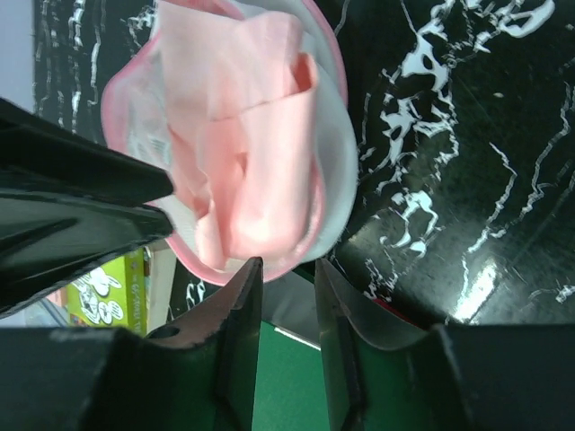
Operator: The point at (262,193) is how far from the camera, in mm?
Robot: 186 millimeters
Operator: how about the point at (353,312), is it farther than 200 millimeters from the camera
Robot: no
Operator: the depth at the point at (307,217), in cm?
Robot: 19.0 centimeters
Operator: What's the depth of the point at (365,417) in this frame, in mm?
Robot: 65 millimeters
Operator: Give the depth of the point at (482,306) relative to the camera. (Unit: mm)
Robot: 214 millimeters
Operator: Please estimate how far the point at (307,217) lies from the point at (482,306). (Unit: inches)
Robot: 4.8 inches
